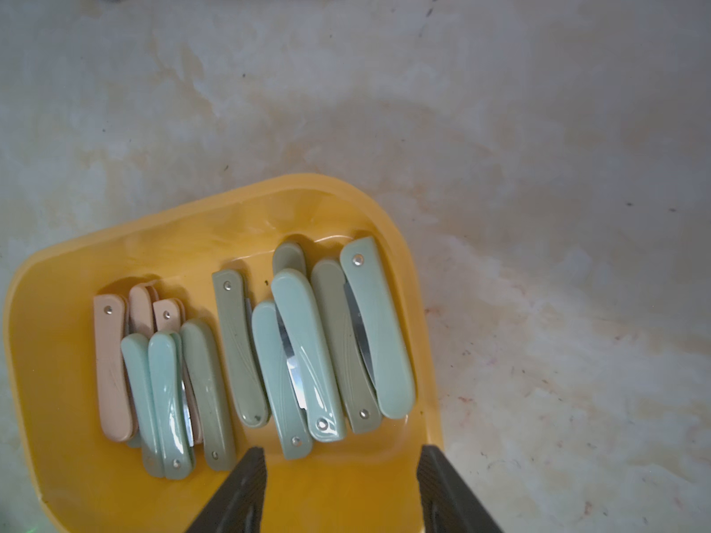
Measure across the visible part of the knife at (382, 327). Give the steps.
Real size: about 2.6 cm
Endpoints: (357, 335), (399, 323)
Size in the image = sqrt((399 - 357)^2 + (335 - 323)^2) = 44 px
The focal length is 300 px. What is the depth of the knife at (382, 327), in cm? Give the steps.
Depth = focal length * real size / size in the image = 300 * 2.6 / 44 = 17.7 cm
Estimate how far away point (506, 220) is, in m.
0.160
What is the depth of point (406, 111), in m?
0.170
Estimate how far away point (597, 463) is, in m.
0.157
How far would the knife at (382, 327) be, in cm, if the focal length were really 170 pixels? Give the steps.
Depth = focal length * real size / size in the image = 170 * 2.6 / 44 = 10.0 cm
